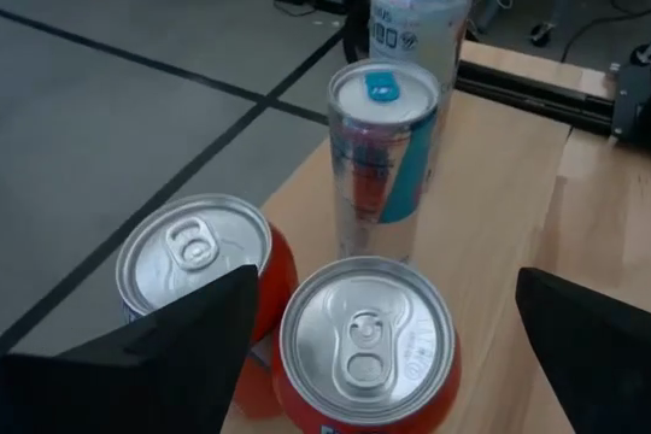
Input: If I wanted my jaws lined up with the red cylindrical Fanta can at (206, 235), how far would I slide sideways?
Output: 2.8 inches to the left
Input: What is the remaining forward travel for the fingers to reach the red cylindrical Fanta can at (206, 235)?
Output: 1.8 inches
